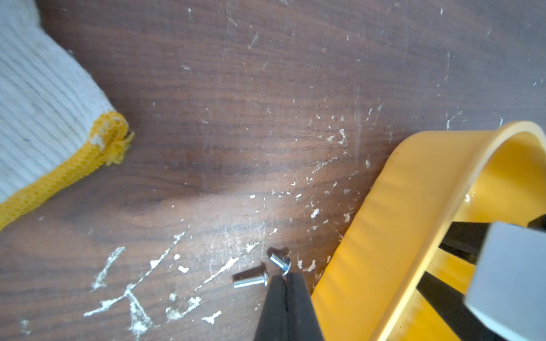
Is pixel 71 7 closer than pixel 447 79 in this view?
Yes

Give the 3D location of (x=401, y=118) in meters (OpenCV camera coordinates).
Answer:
(0.104, -0.040, 0.165)

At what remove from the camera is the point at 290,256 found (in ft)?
0.517

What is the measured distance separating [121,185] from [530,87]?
1.287 ft

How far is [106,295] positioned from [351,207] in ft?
0.542

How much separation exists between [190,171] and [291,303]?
82 mm

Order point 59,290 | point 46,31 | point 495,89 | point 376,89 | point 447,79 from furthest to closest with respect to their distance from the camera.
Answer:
1. point 495,89
2. point 447,79
3. point 376,89
4. point 59,290
5. point 46,31

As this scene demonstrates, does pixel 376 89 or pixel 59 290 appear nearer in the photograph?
pixel 59 290

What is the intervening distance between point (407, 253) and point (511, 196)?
0.149 m

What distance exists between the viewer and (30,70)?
8.3 cm

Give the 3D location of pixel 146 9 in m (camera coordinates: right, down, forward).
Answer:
(-0.058, -0.069, 0.098)

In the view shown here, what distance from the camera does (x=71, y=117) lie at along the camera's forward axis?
9.0 cm

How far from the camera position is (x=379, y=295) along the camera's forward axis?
0.388 ft

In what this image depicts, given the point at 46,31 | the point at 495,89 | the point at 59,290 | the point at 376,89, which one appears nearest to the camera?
the point at 46,31

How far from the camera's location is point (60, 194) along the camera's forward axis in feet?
0.339

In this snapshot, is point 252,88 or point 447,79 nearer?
point 252,88

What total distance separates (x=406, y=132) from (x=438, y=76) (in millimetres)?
52

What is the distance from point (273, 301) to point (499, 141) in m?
0.134

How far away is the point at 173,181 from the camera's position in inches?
4.67

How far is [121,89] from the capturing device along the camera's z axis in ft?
0.334

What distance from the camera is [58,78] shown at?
0.281 feet

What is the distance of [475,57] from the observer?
17.9cm

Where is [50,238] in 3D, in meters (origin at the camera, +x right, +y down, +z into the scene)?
(-0.106, 0.030, 0.106)
